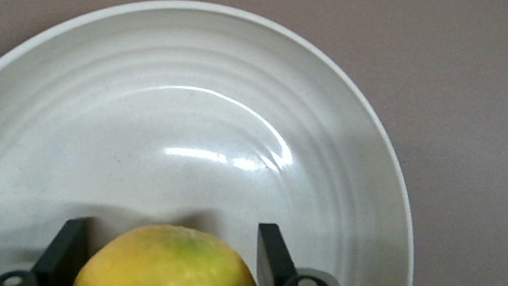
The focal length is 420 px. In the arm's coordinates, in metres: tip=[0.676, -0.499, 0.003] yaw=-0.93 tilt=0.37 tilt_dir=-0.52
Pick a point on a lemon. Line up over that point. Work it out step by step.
Lemon: at (167, 285)
Where the gripper would land: (172, 253)
Offset right in the image ≈ -0.015 m
Offset up in the image ≈ 0.007 m (measured parallel to the ground, though from here the point appears below the landing spot)
Image right, in the arm's axes = (cos(yaw), sin(yaw)) = (cos(-0.93), sin(-0.93)) = (0.598, -0.802)
Image up, in the arm's axes = (-sin(yaw), cos(yaw)) = (0.802, 0.598)
Move = offset right × image right + offset up × image up = -0.015 × (0.598, -0.802) + 0.007 × (0.802, 0.598) = (-0.003, 0.016) m
Target = tip + move = (0.676, -0.499) + (-0.003, 0.016) = (0.673, -0.483) m
Distance to move = √((-0.003)² + 0.016²) = 0.016 m
Lined up before the move (within 0.02 m)? 0.016 < 0.02, so yes
